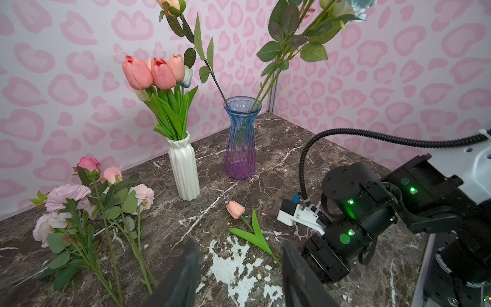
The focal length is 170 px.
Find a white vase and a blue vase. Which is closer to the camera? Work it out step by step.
White vase: pixel (181, 151), depth ~ 39.1 cm
Blue vase: pixel (241, 144), depth ~ 48.3 cm
Compare the depths: 39.1 < 48.3
Closer: white vase
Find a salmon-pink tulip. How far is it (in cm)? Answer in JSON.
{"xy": [135, 68], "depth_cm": 25.4}
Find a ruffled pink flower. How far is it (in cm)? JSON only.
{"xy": [69, 191], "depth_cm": 35.9}
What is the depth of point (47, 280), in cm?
33.3
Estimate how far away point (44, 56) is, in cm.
38.9
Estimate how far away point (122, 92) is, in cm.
51.5
